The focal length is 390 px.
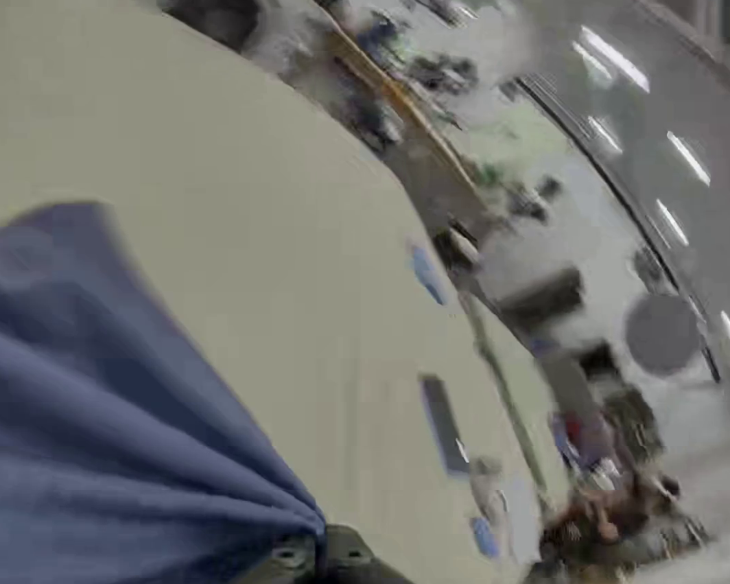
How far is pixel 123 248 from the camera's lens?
265 millimetres

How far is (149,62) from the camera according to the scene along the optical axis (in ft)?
1.46

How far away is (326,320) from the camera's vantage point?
1.506ft

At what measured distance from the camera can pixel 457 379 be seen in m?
0.74

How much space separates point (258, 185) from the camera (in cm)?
50.0

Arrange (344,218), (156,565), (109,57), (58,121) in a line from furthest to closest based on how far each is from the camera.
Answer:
1. (344,218)
2. (109,57)
3. (58,121)
4. (156,565)

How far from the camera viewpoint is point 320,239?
55.9 cm

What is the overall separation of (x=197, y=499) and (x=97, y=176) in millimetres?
280

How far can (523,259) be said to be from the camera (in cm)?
480.3

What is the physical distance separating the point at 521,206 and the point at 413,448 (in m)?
4.18

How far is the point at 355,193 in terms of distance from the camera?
2.670 feet

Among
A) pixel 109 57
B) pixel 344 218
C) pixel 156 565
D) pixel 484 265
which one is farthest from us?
pixel 484 265

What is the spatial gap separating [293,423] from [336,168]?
61.8cm

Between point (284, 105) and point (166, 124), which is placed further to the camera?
point (284, 105)

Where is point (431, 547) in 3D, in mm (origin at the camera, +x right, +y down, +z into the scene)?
(88, 299, 393)

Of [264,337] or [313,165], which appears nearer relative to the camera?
[264,337]

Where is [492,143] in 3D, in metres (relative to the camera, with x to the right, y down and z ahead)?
(1.761, -2.076, 5.055)

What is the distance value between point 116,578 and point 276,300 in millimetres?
309

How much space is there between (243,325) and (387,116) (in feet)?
14.86

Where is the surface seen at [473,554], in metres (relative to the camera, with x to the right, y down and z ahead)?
(0.168, 0.366, 0.462)

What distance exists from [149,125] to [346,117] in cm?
442.1

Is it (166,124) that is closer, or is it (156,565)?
(156,565)

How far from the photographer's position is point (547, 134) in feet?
15.65
